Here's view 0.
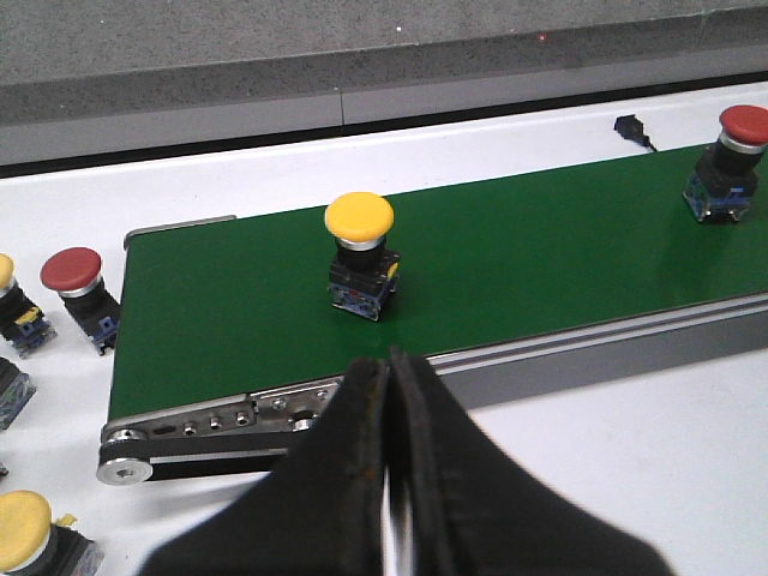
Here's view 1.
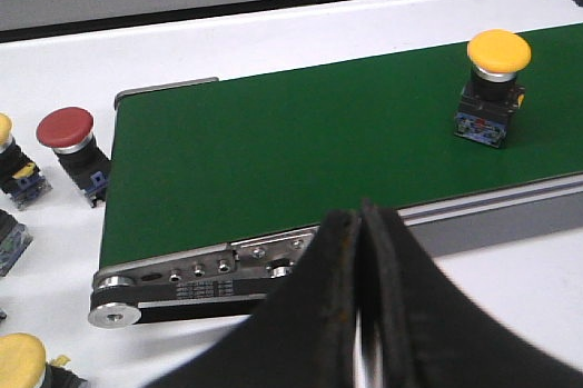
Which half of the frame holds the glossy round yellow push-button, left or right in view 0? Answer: Left.
